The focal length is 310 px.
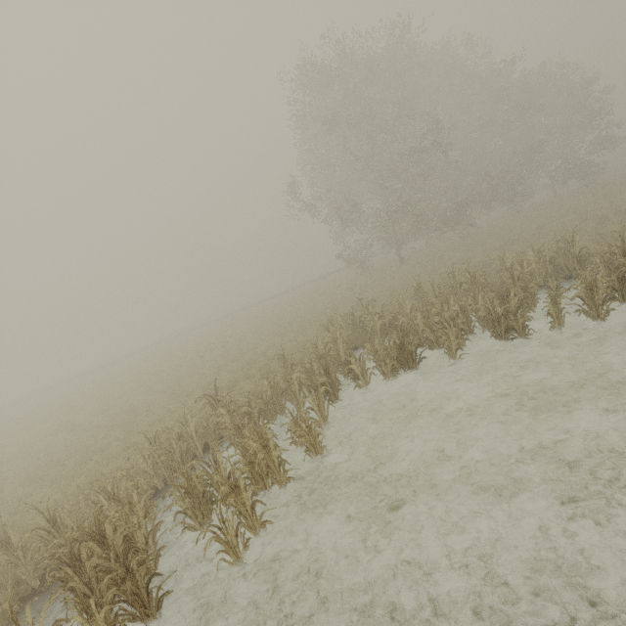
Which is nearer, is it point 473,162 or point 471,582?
point 471,582

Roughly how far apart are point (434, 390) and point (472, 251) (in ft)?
55.0

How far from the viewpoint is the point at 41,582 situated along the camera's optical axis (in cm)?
703

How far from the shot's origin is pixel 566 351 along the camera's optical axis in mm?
8508

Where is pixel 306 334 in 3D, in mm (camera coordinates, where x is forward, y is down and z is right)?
(17734, 1192, -360)

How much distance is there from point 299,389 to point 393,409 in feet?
9.73

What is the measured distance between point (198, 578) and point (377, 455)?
4.40m

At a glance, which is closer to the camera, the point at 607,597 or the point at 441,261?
the point at 607,597

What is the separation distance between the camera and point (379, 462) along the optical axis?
24.2 ft

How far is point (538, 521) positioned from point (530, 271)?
9.18m

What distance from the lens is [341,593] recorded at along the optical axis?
4.99 m

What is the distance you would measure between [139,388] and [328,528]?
698 inches

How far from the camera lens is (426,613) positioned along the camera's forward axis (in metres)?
4.32

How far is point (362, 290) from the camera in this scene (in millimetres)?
23188

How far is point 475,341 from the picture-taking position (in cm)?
1077

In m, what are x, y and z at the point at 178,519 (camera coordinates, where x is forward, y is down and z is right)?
(7.59, 5.01, -3.26)

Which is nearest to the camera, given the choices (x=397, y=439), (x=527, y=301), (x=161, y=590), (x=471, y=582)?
(x=471, y=582)

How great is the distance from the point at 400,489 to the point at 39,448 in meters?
18.8

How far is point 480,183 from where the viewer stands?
82.9ft

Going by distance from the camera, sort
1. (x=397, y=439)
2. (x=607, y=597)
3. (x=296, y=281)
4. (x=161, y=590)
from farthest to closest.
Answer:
(x=296, y=281), (x=397, y=439), (x=161, y=590), (x=607, y=597)

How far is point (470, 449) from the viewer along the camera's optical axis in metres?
6.74

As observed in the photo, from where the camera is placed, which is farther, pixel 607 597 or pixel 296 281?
pixel 296 281
